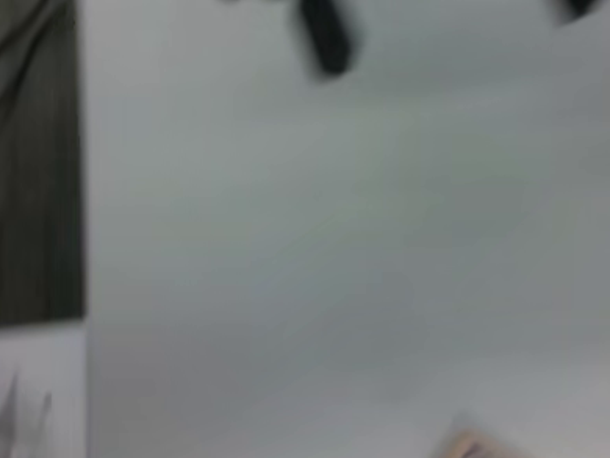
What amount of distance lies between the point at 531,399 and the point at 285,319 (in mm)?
84

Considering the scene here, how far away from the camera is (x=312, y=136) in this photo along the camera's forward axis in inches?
13.66

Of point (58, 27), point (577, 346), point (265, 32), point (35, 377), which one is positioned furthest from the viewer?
point (58, 27)

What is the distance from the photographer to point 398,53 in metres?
0.355

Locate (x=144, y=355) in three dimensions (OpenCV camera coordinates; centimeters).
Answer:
(-5.4, 4.2, 32.6)

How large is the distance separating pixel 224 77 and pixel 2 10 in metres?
1.088

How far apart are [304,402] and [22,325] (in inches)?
36.53

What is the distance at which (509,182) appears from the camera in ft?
1.076

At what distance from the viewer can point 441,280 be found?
0.319m

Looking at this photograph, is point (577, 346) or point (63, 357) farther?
point (63, 357)

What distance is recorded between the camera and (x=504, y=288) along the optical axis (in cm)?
31.4

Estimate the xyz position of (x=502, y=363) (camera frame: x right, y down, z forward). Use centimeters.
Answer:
(6.4, 4.3, 30.5)

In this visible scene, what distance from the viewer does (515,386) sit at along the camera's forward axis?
11.89 inches

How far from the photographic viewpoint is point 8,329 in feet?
3.849

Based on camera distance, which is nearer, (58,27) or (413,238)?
(413,238)

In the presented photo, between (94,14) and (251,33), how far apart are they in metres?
0.066

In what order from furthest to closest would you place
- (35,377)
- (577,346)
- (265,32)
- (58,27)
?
(58,27), (35,377), (265,32), (577,346)

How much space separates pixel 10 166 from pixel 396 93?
0.988m

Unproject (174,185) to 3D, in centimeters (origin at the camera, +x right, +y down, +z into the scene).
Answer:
(-4.7, -1.6, 34.8)

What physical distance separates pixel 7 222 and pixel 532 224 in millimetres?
1002

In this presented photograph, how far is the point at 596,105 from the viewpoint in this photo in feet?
1.096

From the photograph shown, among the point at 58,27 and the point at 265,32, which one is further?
the point at 58,27

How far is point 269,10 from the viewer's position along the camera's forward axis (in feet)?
1.221
